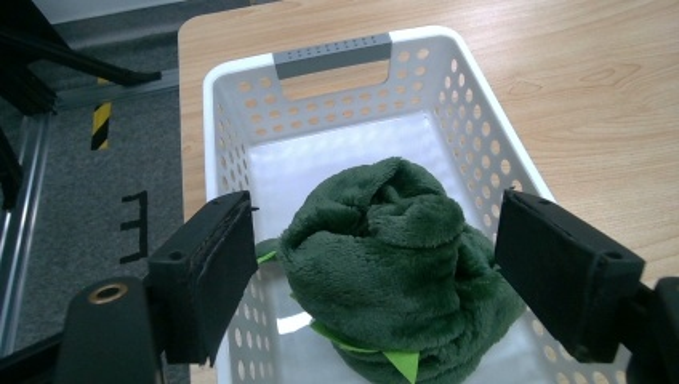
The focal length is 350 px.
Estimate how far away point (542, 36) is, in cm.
33.8
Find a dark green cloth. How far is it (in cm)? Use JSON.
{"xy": [397, 282], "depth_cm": 13.5}
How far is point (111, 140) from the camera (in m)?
1.045
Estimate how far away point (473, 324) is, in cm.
16.1
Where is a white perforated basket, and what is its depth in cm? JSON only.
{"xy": [428, 117], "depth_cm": 28.9}
